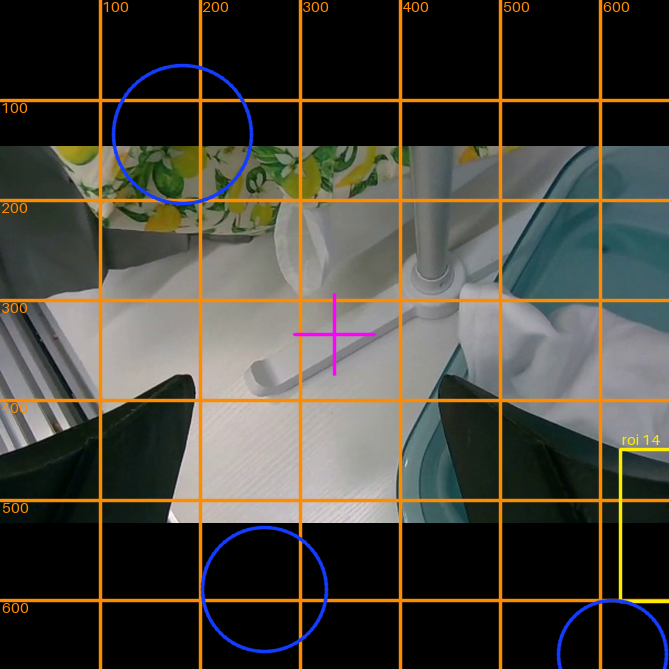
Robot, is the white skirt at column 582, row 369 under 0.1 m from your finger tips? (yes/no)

no

